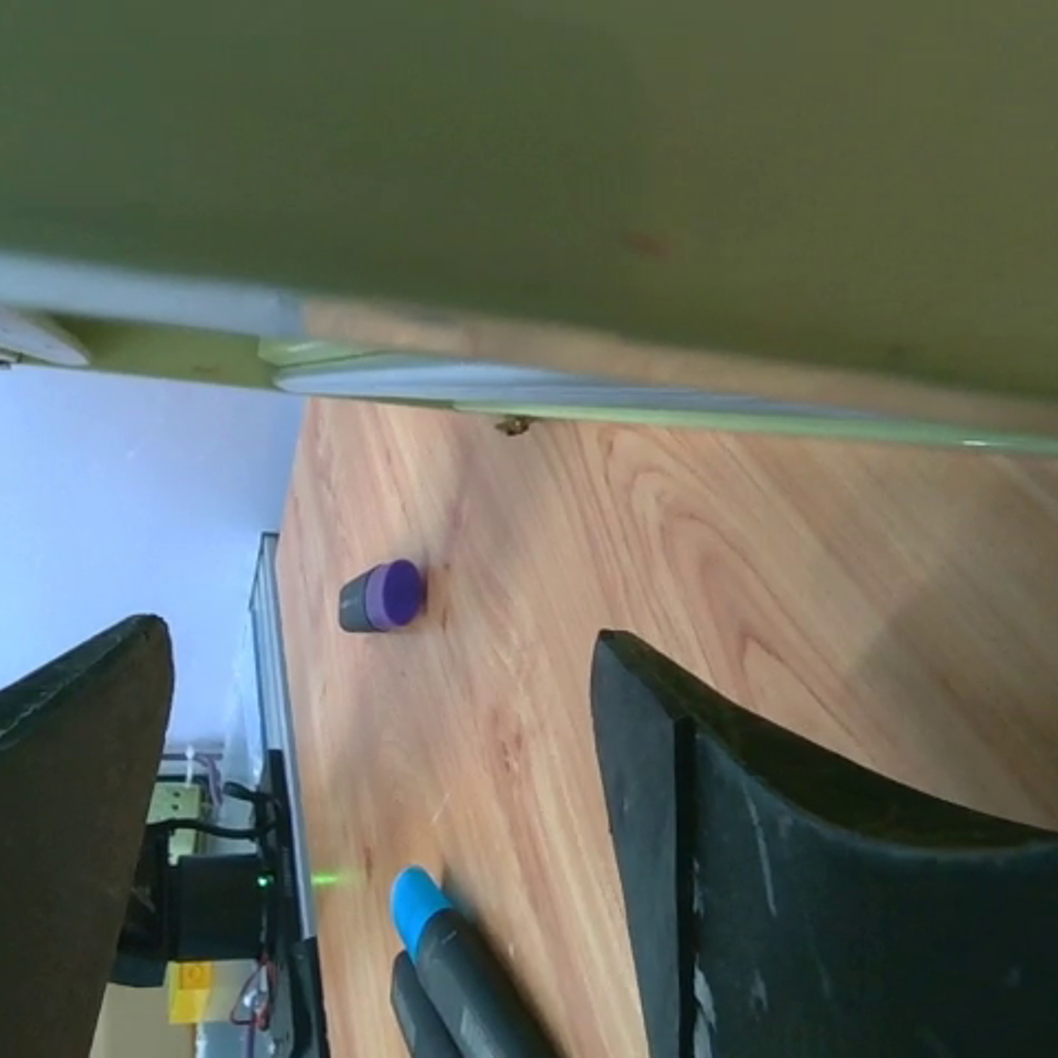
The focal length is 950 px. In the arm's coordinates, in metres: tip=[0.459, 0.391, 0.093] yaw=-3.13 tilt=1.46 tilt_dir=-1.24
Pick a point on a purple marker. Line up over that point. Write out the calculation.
Purple marker: at (382, 596)
Going straight down, the gripper lands at: (761, 666)
Error right in the picture ≈ -0.192 m
Error up in the picture ≈ 0.065 m
Picture right, in the arm's axes = (cos(yaw), sin(yaw)) = (cos(-3.13), sin(-3.13)) = (-1.000, -0.012)
Picture up, in the arm's axes = (-sin(yaw), cos(yaw)) = (0.012, -1.000)
Move = error right × picture right + error up × picture up = -0.192 × (-1.000, -0.012) + 0.065 × (0.012, -1.000) = (0.193, -0.063) m
New position = tip + move = (0.459, 0.391) + (0.193, -0.063) = (0.652, 0.328) m
Distance to move = √(0.193² + (-0.063)²) = 0.203 m
Lined up before the move (within 0.02 m)? 0.203 ≥ 0.02, so no
